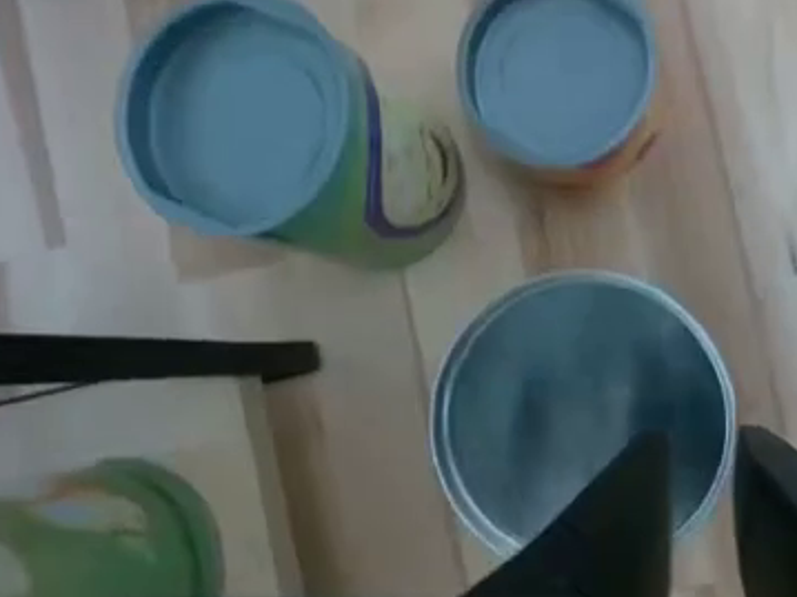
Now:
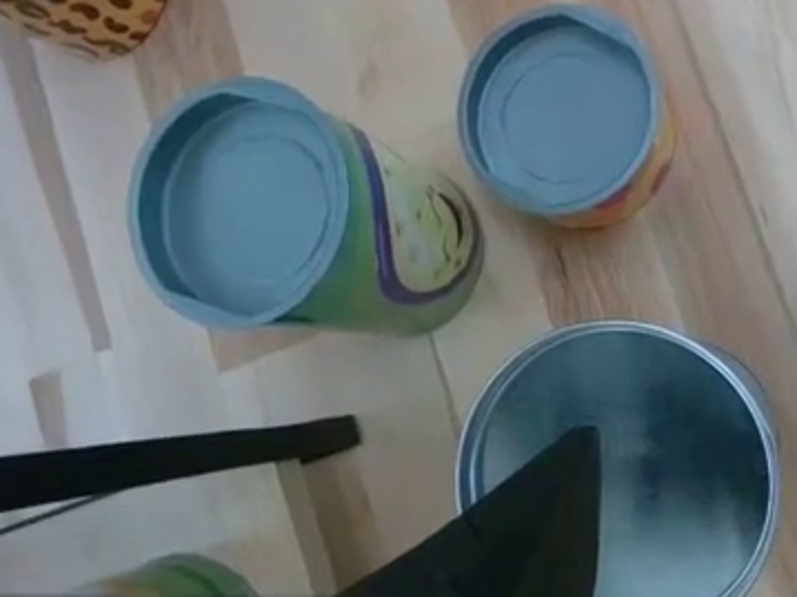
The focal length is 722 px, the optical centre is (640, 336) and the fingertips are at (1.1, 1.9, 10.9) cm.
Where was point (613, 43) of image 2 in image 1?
[617, 9]
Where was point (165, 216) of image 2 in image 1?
[152, 116]
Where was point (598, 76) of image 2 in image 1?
[599, 39]
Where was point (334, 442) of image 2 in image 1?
[295, 365]
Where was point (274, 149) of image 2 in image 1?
[275, 66]
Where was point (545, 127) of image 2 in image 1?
[541, 82]
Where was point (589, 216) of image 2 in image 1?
[574, 175]
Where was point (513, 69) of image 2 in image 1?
[517, 20]
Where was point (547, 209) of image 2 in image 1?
[533, 163]
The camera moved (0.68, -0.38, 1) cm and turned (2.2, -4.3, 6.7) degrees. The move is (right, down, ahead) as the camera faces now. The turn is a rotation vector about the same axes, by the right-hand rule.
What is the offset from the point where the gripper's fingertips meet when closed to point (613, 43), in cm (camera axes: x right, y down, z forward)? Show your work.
In image 1: (617, 9)
Lens distortion: small
Without the rotation = (617, 9) rotated by (-2.2, 4.3, -6.7) degrees = (635, 44)
Shift in x = 635 - 613 = 22 px
Pixels from centre = 635 - 640 = -5 px
Depth = (focal length · move right - pixels from centre · move ahead) / shift = (722 · 0.68 - (-5) · 1) / 22 = (490.96 - (-5)) / 22 = 495.96 / 22 = 22.5 cm
Right of the camera = (x - centre x) · depth / focal length = (613 - 640) · 22.5 / 722 = -0.8 cm
Down from the camera = (y - centre y) · depth / focal length = (43 - 336) · 22.5 / 722 = -9.1 cm
From the fingertips = (right, down, depth) - fingertips = (-0.8, -9.1, 22.5) - (1.1, 1.9, 10.9) = (-1.9, -11.0, 11.6) cm
Would the fingertips close on that exact spot? no
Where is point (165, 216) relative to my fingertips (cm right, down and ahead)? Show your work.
In image 1: (152, 116)
Lens distortion: small
Without the rotation = (152, 116) rotated by (-2.2, 4.3, -6.7) degrees = (212, 207)
Shift in x = 212 - 165 = 47 px
Pixels from centre = 212 - 640 = -428 px
Depth = (focal length · move right - pixels from centre · move ahead) / shift = (722 · 0.68 - (-428) · 1) / 47 = (490.96 - (-428)) / 47 = 918.96 / 47 = 19.6 cm
Right of the camera ≈ -13.1 cm
Down from the camera ≈ -3.3 cm
From the fingertips = (right, down, depth) - fingertips = (-13.1, -3.3, 19.6) - (1.1, 1.9, 10.9) = (-14.2, -5.2, 8.7) cm
Would the fingertips close on that exact spot? no
